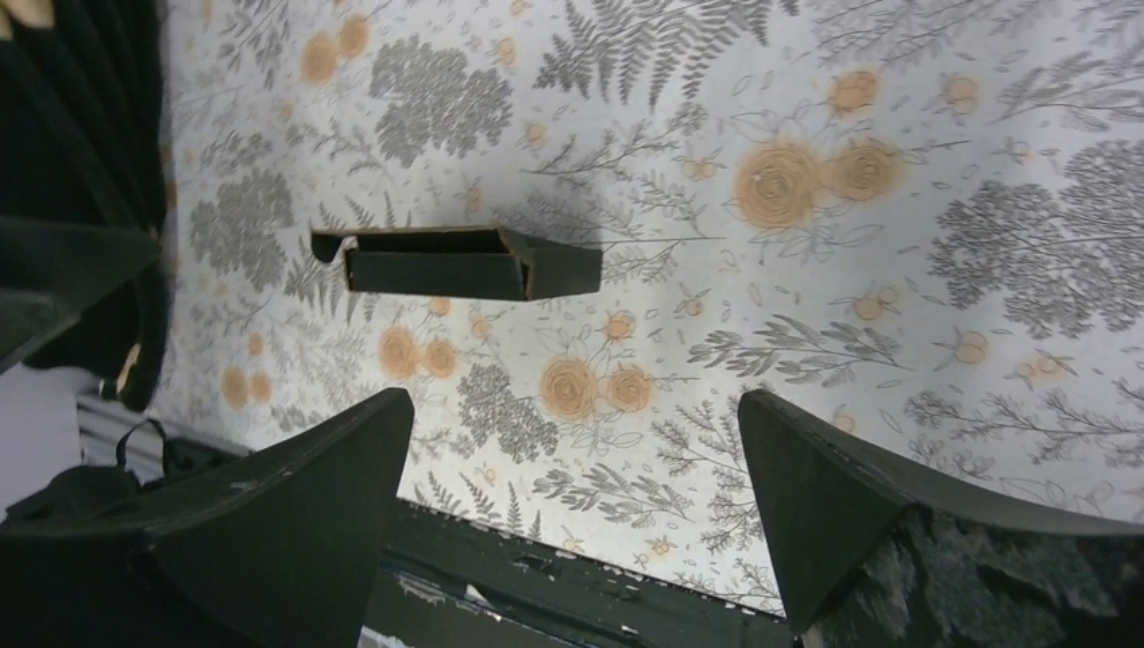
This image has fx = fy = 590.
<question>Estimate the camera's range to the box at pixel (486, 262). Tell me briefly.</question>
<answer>In this image, the depth of the box at pixel (486, 262) is roughly 29.5 centimeters.</answer>
